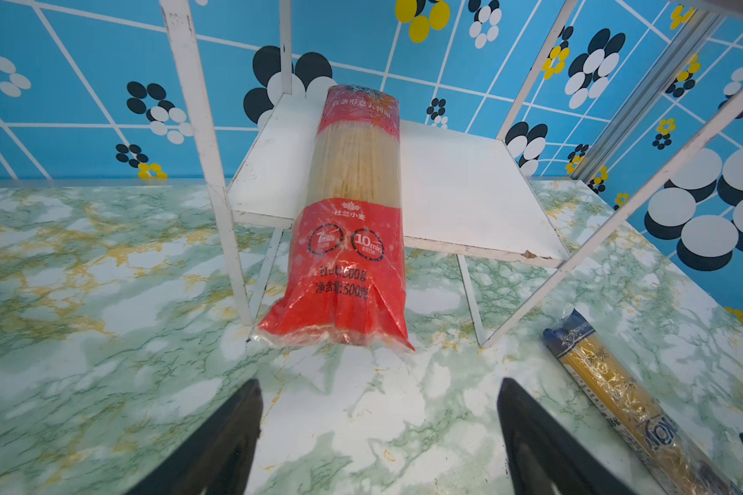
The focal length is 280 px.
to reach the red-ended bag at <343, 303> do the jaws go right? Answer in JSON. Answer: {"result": false}
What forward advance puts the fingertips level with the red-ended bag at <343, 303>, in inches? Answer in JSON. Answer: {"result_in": 2.0}
